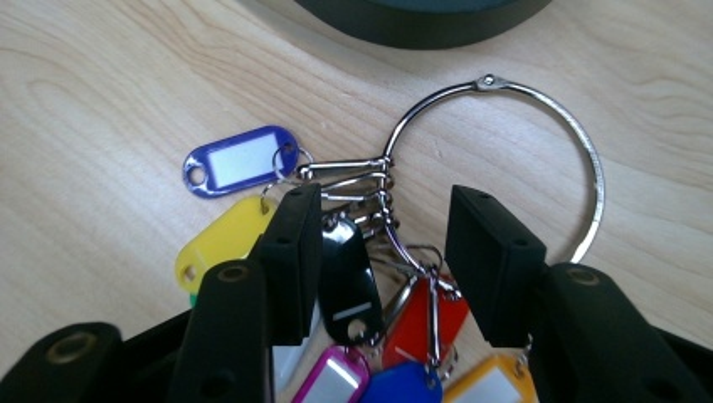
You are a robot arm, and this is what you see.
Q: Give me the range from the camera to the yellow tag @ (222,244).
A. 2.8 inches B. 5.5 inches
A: B
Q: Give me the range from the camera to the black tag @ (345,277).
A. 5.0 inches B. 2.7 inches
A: A
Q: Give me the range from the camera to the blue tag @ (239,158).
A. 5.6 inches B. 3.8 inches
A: A
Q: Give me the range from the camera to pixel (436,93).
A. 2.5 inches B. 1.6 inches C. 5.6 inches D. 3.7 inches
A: C
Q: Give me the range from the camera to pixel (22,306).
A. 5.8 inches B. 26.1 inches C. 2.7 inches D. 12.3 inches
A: A
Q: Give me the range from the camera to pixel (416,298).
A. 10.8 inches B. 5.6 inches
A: B
